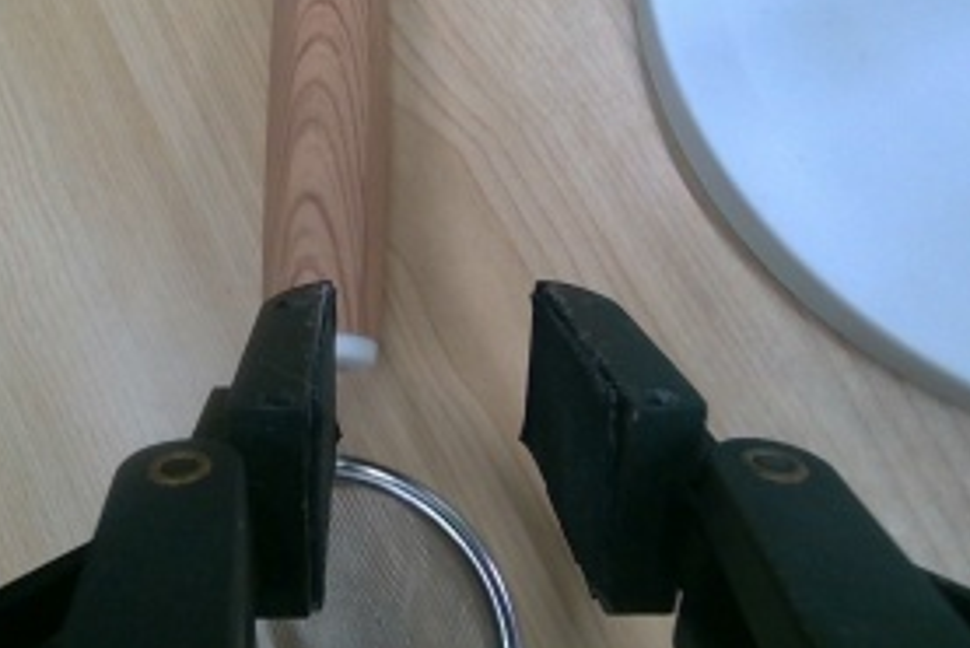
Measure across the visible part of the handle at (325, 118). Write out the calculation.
Actual size ≈ 2.3 cm
Edges: (266, 117), (388, 121)
Size in pixels = √((388 - 266)² + (121 - 117)²) = 122 px
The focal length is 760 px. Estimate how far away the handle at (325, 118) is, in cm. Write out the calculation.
Depth = focal length · actual size / size in pixels = 760 · 2.3 / 122 = 14.3 cm
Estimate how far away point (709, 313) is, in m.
0.145
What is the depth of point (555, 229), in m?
0.153
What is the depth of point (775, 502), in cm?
6.5
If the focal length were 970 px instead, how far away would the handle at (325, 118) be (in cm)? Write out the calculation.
Depth = focal length · actual size / size in pixels = 970 · 2.3 / 122 = 18.3 cm
